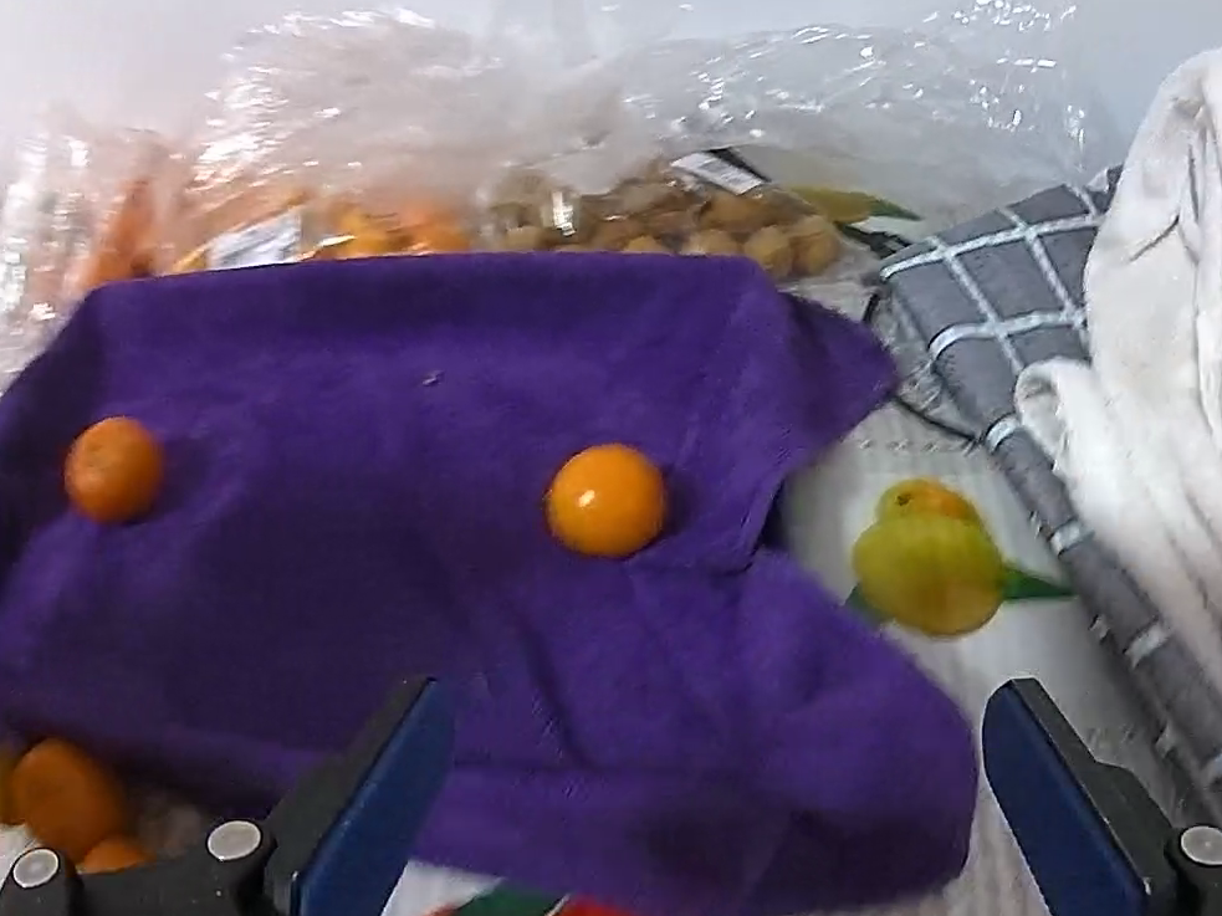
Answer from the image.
width across the small round orange fruit @ (x=608, y=495): 3.6 centimetres
nearer item, the grey checked cloth @ (x=987, y=298) vs the small round orange fruit @ (x=608, y=495): the small round orange fruit
the grey checked cloth @ (x=987, y=298) / the purple towel @ (x=684, y=736) distance: 19.4 centimetres
the purple towel @ (x=684, y=736) distance from viewpoint: 19.6 centimetres
